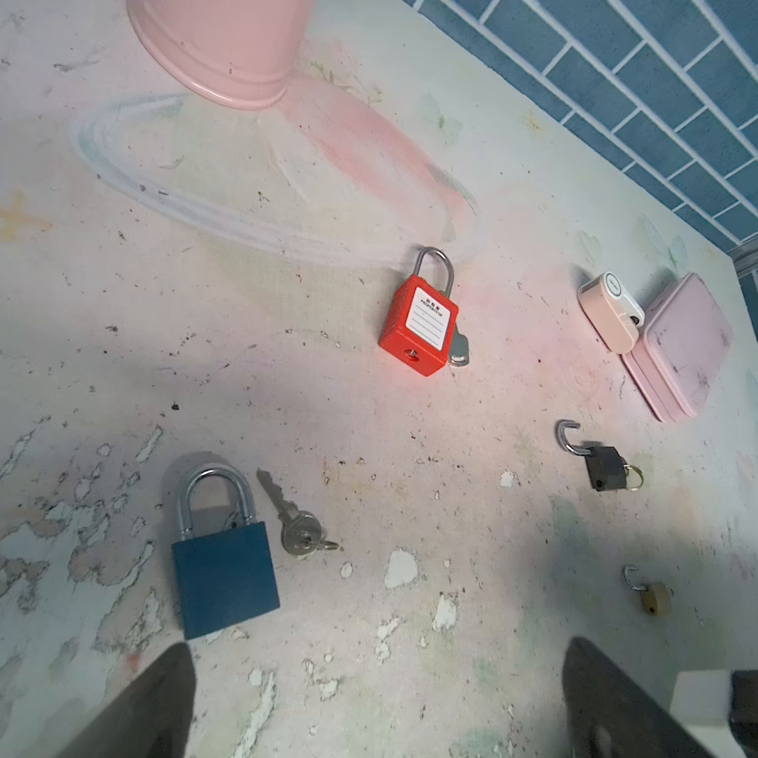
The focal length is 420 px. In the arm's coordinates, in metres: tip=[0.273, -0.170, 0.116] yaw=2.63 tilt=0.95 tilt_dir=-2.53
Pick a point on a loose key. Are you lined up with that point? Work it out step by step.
Loose key: at (295, 522)
Where the gripper would land, going straight down: (236, 625)
Offset right in the image ≈ 0.024 m
Offset up in the image ≈ 0.042 m
Image right, in the arm's axes = (cos(yaw), sin(yaw)) = (cos(2.63), sin(2.63)) = (-0.872, 0.490)
Image up, in the arm's axes = (-sin(yaw), cos(yaw)) = (-0.490, -0.872)
Move = offset right × image right + offset up × image up = 0.024 × (-0.872, 0.490) + 0.042 × (-0.490, -0.872) = (-0.042, -0.025) m
Goal = tip + move = (0.273, -0.170) + (-0.042, -0.025) = (0.231, -0.195) m
Distance to move = √((-0.042)² + (-0.025)²) = 0.049 m
Lined up (within 0.02 m)? 0.049 ≥ 0.02, so no
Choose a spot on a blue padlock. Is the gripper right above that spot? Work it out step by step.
Blue padlock: at (223, 570)
Where the gripper would land, going straight down: (236, 625)
Offset right in the image ≈ -0.010 m
Offset up in the image ≈ 0.021 m
Image right, in the arm's axes = (cos(yaw), sin(yaw)) = (cos(2.63), sin(2.63)) = (-0.872, 0.490)
Image up, in the arm's axes = (-sin(yaw), cos(yaw)) = (-0.490, -0.872)
Move = offset right × image right + offset up × image up = -0.010 × (-0.872, 0.490) + 0.021 × (-0.490, -0.872) = (-0.002, -0.023) m
Goal = tip + move = (0.273, -0.170) + (-0.002, -0.023) = (0.271, -0.193) m
Distance to move = √((-0.002)² + (-0.023)²) = 0.023 m
Lined up (within 0.02 m)? 0.023 ≥ 0.02, so no
